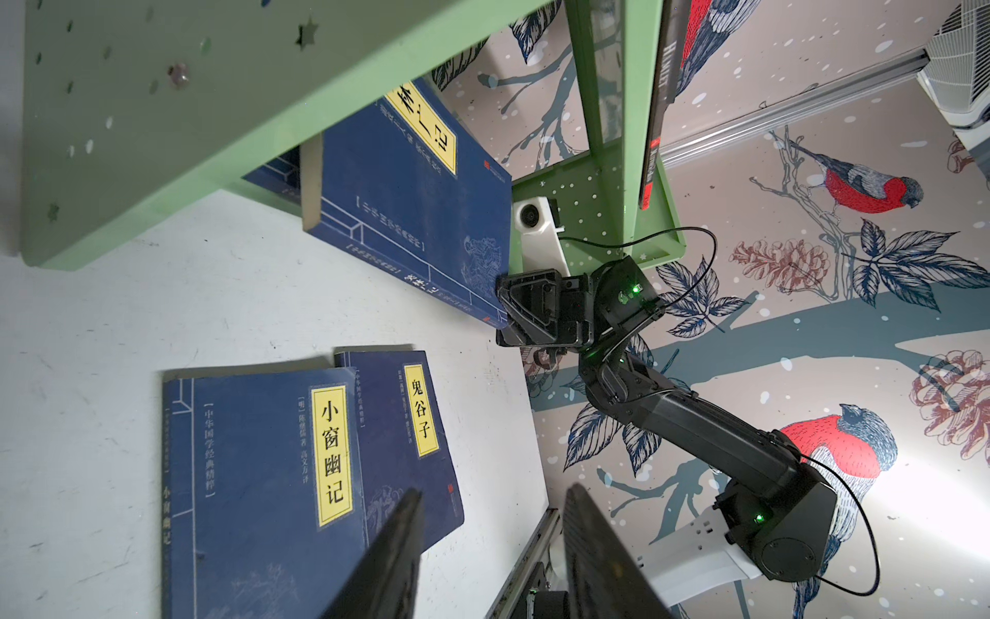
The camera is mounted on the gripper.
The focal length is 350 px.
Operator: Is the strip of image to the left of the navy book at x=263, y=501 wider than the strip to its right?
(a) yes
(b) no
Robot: (b) no
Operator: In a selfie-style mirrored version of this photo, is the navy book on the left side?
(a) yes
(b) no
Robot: (b) no
